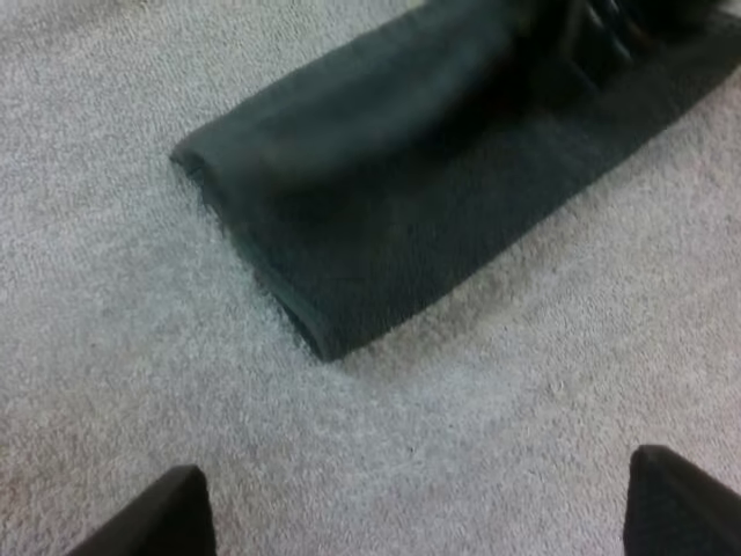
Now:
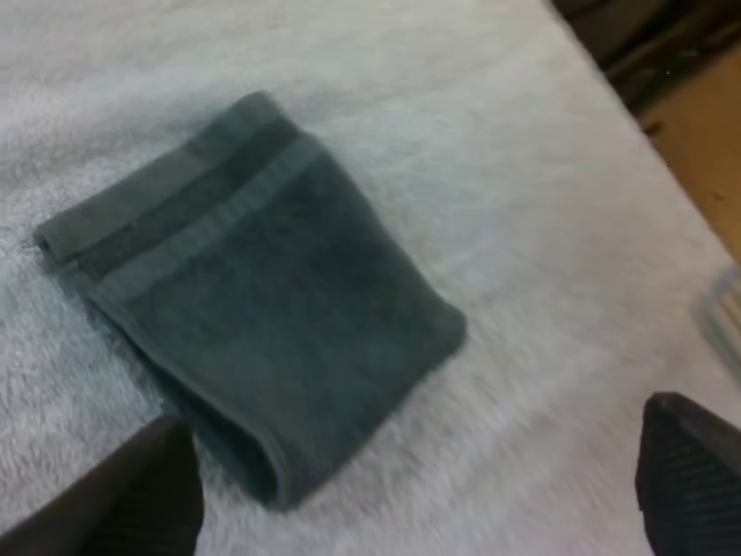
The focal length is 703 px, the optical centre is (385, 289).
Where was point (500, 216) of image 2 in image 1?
out of view
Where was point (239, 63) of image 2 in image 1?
out of view
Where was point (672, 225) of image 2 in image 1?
out of view
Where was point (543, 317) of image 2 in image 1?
out of view
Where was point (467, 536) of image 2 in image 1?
[725, 221]
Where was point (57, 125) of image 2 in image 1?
out of view
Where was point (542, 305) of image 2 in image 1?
out of view
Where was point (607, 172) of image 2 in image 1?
out of view
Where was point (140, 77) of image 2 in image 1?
out of view
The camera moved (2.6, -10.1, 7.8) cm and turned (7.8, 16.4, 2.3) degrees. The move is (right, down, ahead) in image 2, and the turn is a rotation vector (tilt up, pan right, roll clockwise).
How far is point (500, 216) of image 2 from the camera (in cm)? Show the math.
Same point in image 1: out of view, so can't triangulate
Estimated depth ~ 41.2 cm
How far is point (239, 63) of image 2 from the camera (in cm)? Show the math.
Same point in image 1: out of view, so can't triangulate
Estimated depth ~ 36.1 cm
